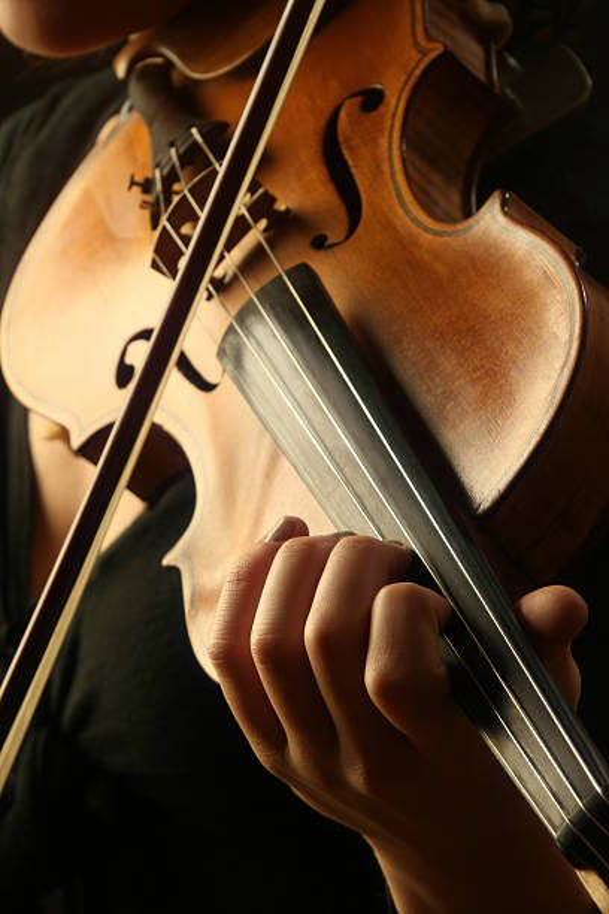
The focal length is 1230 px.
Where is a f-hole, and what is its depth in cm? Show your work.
Pixel: (342, 165)
Edge pixels: (332, 247), (358, 90)
Size in pixels = sqrt((358 - 332)**2 + (247 - 90)**2) = 159 px
Real size ~ 6.1 cm
Depth = focal length * real size / size in pixels = 1230 * 6.1 / 159 = 47.2 cm
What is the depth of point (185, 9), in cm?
58.4
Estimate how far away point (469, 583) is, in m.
0.340
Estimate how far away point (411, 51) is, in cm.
47.3
